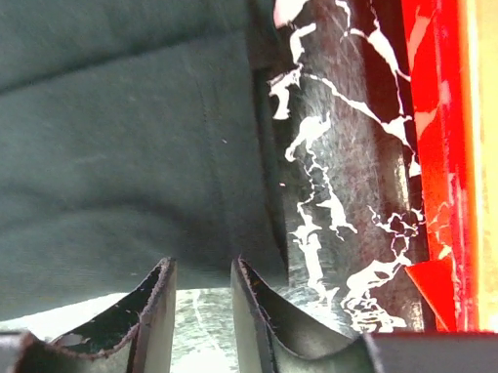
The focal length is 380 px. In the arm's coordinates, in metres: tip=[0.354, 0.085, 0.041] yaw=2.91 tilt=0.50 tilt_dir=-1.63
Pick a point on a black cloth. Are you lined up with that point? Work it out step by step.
Black cloth: at (80, 128)
Going straight down, the gripper lands at: (209, 233)
Gap right in the picture ≈ -0.056 m
Gap up in the picture ≈ 0.049 m
Picture right, in the arm's axes = (cos(yaw), sin(yaw)) = (cos(2.91), sin(2.91)) = (-0.973, 0.230)
Picture up, in the arm's axes = (-sin(yaw), cos(yaw)) = (-0.230, -0.973)
Move = gap right · picture right + gap up · picture up = -0.056 · (-0.973, 0.230) + 0.049 · (-0.230, -0.973) = (0.043, -0.061) m
New position = tip + move = (0.354, 0.085) + (0.043, -0.061) = (0.397, 0.024) m
Length of the move = √(0.043² + (-0.061)²) = 0.075 m
Lined up (within 0.02 m)? 0.075 ≥ 0.02, so no
